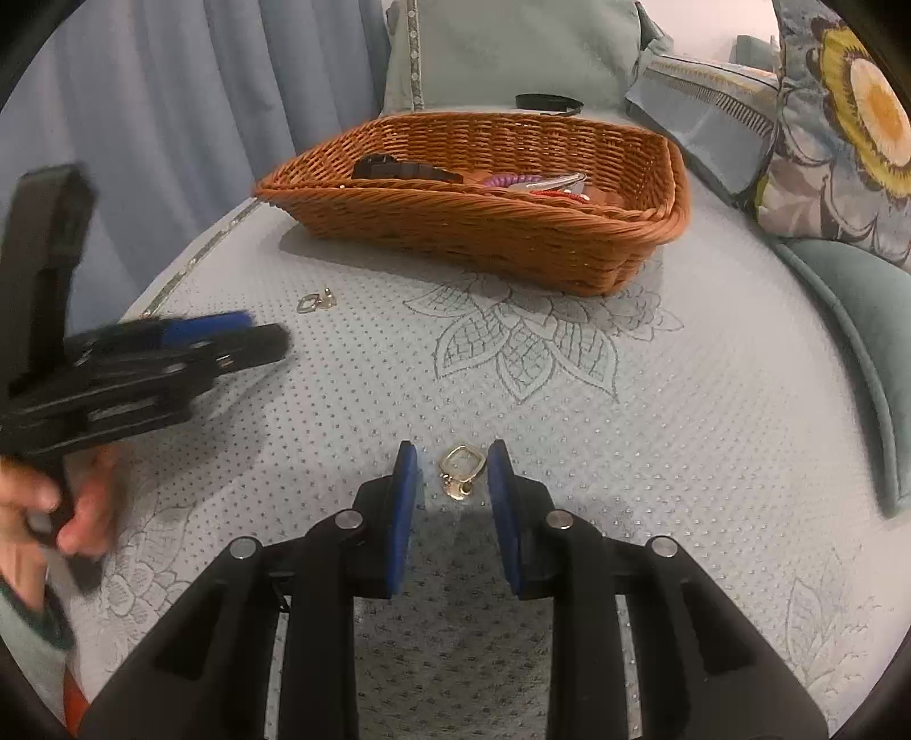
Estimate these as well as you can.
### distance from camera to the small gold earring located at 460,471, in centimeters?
That's 12.4 cm.

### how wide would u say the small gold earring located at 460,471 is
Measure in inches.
I'd estimate 0.6 in.

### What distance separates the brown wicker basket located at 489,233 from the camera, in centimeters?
I'd estimate 15.9 cm.

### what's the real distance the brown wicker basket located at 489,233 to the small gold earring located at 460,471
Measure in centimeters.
I get 10.9 cm.

